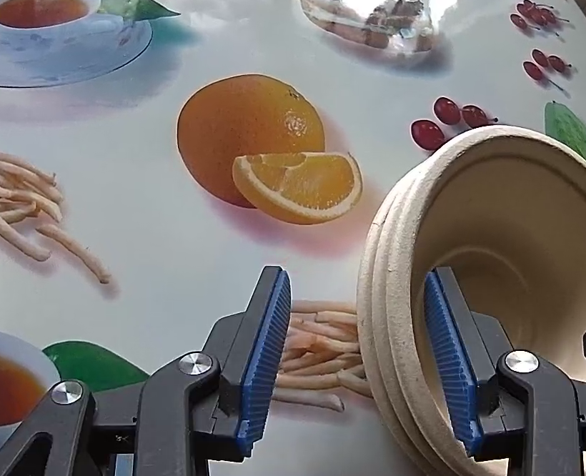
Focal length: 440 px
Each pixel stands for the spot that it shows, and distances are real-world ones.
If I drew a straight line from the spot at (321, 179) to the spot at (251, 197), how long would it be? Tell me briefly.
~3.3 cm
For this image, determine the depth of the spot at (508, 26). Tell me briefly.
I'd estimate 28.5 cm.
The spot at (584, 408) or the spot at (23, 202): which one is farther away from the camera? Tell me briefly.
It would be the spot at (23, 202).
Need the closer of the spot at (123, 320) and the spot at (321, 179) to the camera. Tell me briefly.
The spot at (123, 320) sits closer.
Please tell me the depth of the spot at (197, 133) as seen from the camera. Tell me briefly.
Approximately 17.4 cm.
